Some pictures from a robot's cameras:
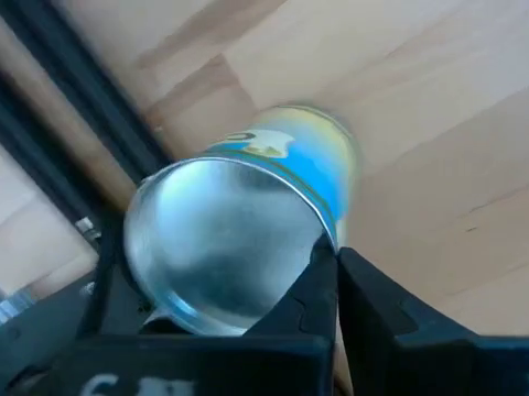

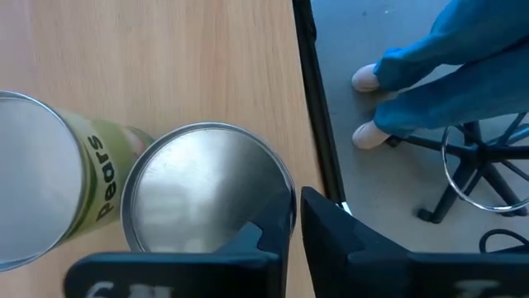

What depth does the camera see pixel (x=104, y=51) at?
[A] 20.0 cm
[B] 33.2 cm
A
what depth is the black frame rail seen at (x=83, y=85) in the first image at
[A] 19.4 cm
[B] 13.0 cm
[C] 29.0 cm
A
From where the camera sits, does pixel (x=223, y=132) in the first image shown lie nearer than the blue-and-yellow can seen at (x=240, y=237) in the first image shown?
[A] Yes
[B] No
B
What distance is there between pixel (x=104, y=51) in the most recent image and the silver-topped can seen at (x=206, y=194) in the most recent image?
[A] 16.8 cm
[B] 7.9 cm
A
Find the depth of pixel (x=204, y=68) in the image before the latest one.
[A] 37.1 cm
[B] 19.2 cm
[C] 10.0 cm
B
